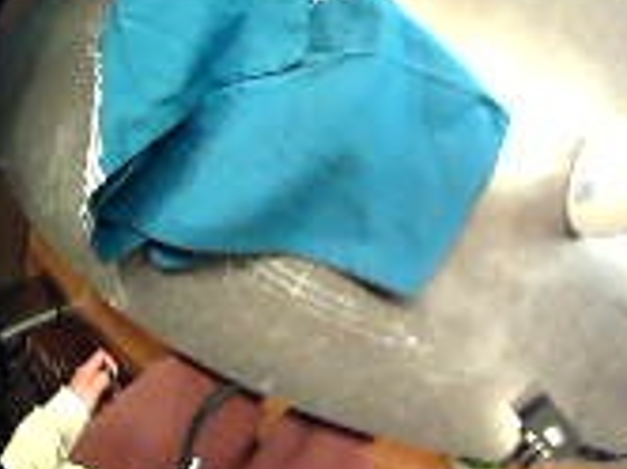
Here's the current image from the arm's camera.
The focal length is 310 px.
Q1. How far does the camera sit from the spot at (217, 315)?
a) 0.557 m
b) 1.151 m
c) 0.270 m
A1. c)

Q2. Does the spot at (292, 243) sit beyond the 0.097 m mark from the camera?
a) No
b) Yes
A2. b)

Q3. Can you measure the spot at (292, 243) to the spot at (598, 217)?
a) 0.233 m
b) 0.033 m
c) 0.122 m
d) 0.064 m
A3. a)

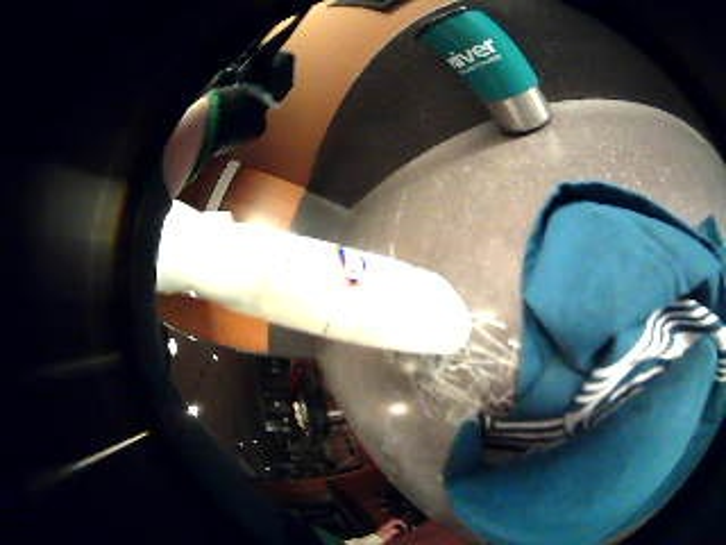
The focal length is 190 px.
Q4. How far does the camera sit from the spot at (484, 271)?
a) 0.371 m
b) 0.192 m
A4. b)

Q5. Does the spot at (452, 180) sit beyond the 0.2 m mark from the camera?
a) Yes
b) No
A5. a)

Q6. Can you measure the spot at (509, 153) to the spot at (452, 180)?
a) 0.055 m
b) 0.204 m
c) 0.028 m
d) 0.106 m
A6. d)

